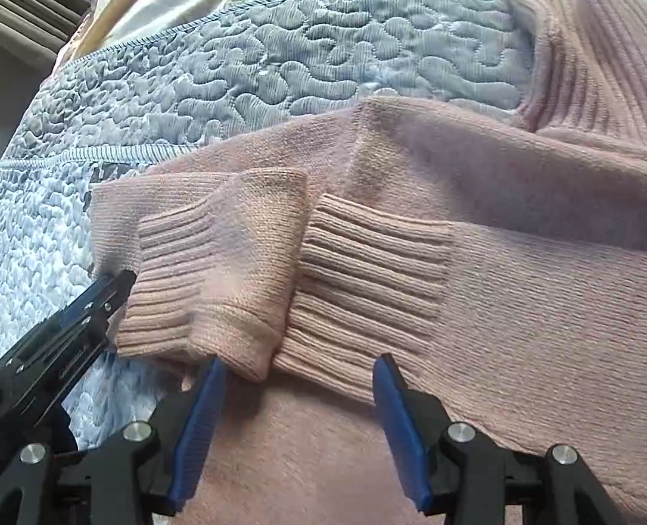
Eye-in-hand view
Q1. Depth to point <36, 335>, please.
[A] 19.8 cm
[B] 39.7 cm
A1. A

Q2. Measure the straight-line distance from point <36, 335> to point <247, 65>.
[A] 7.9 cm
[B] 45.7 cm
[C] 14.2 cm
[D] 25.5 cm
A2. D

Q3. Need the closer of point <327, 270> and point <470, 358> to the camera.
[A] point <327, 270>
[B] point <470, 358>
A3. B

